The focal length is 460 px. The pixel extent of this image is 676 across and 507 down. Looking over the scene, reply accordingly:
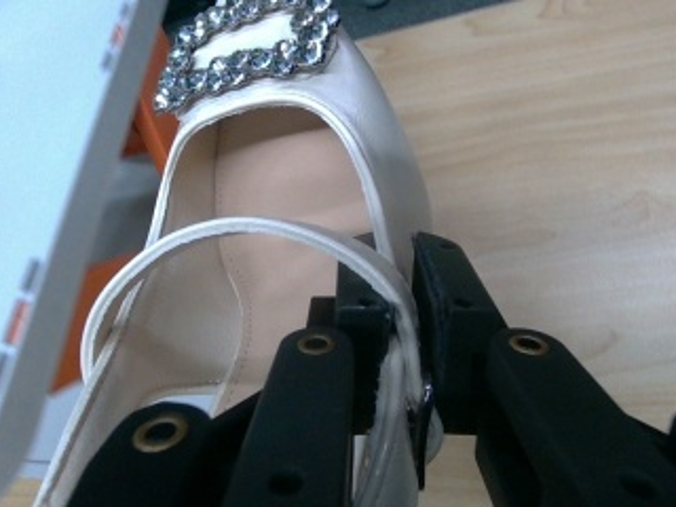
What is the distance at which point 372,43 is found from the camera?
36.6 centimetres

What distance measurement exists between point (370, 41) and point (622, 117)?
0.648ft

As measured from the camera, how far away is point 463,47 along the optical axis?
33.1cm

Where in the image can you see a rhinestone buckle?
(246, 47)

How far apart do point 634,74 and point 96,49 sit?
0.952ft

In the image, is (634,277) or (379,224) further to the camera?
(634,277)

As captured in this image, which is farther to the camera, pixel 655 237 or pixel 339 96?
pixel 655 237

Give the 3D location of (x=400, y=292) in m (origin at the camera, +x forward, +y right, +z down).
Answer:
(0.090, 0.012, 0.008)

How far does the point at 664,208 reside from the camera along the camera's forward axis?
0.237 m

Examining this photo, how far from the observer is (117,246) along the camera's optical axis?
371 millimetres

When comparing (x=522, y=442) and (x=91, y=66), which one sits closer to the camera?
(x=522, y=442)

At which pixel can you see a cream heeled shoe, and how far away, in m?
(286,178), 0.188 m

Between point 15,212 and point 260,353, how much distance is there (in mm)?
92

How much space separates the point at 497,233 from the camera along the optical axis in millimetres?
266

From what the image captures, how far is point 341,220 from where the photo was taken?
17.8cm

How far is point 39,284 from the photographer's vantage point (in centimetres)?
13.0

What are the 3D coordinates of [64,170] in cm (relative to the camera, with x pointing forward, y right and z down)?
(14.7, -8.6, -2.6)

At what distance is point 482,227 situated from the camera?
0.271 m

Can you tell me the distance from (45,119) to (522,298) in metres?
0.231
